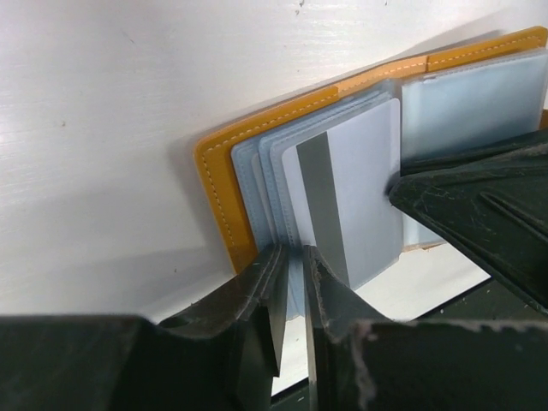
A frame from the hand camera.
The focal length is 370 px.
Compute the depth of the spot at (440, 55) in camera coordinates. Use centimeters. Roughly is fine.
Roughly 15 centimeters

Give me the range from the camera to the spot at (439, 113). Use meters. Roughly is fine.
Roughly 0.15 meters

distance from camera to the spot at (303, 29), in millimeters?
Roughly 124 millimeters

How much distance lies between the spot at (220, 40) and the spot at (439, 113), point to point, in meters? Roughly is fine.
Roughly 0.09 meters

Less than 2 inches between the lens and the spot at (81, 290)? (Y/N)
N

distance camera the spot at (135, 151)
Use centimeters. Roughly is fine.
Roughly 12 centimeters

